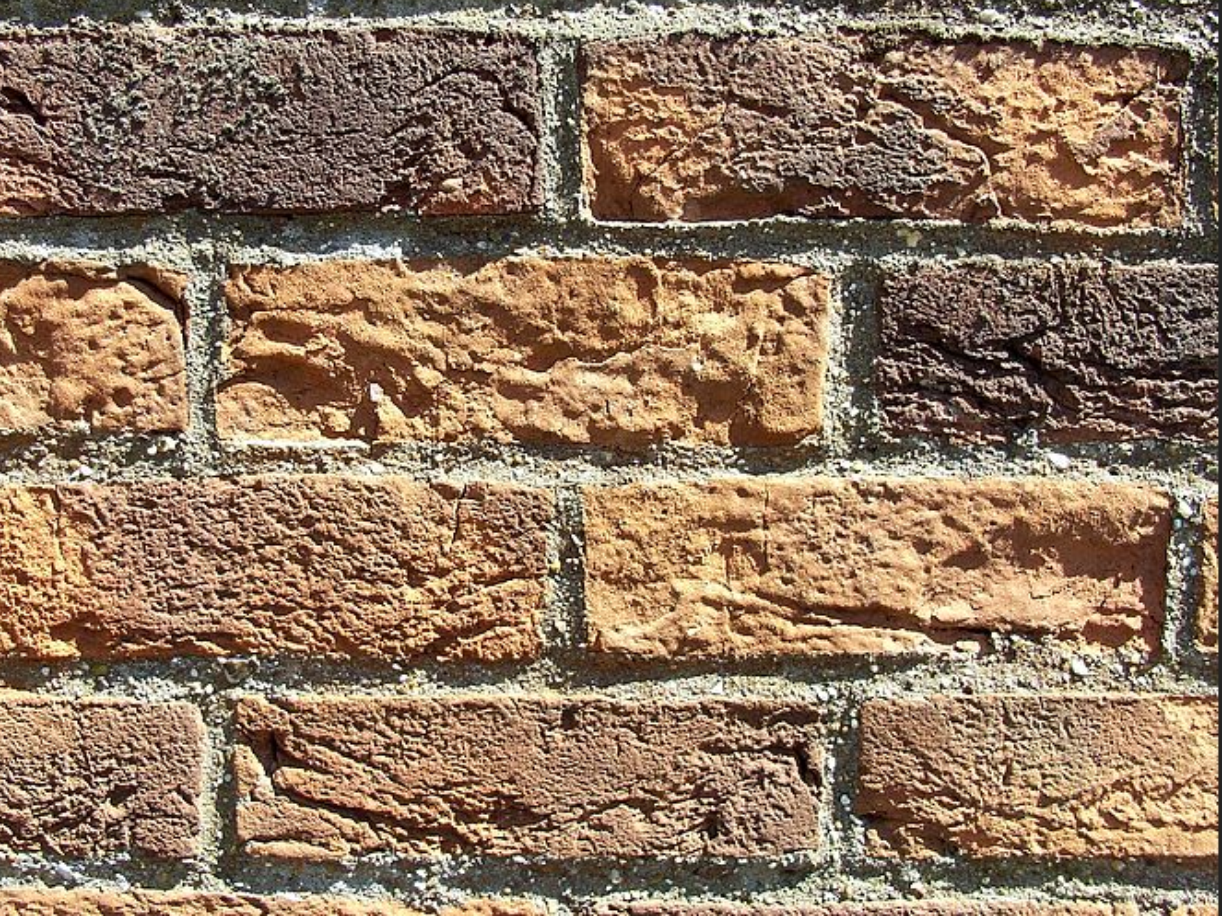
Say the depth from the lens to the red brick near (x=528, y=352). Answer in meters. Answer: Close to 0.607 meters.
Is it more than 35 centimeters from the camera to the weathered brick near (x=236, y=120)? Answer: yep
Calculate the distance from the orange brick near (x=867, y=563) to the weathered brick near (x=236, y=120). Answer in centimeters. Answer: Looks like 26.3 centimeters.
